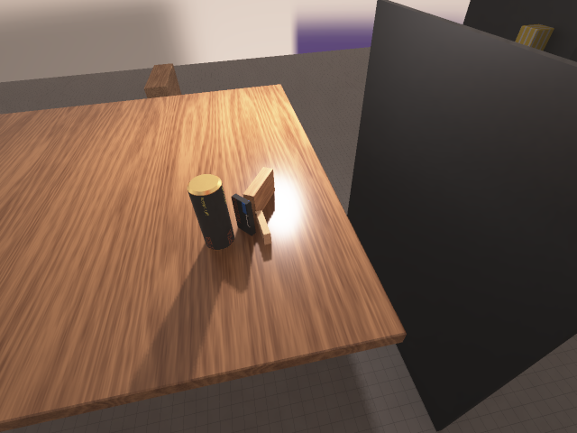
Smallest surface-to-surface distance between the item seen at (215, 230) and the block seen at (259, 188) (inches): 2.0 inches
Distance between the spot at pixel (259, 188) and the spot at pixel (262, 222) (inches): 2.7 inches
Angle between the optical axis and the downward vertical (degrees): 47°
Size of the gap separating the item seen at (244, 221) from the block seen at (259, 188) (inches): 0.9 inches
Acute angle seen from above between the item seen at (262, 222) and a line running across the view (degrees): 72°
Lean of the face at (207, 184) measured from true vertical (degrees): 89°
